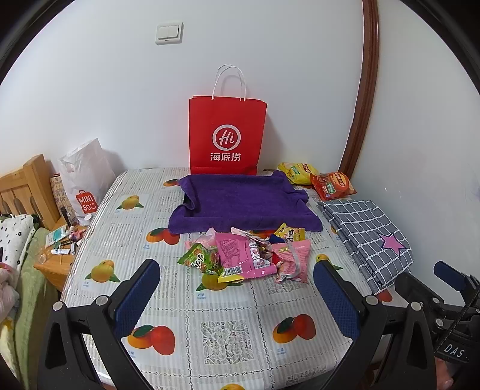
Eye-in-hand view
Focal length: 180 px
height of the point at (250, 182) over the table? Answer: 1.7 cm.
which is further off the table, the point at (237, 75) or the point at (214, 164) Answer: The point at (237, 75).
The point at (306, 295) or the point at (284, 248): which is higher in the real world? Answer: The point at (284, 248).
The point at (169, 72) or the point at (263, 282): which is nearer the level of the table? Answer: The point at (263, 282).
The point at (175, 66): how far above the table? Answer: 38.3 cm.
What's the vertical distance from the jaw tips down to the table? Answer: 20.8 cm.
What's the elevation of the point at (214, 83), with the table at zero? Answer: 31.9 cm.
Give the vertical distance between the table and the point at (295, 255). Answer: 6.6 cm.
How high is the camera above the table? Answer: 31.6 cm.
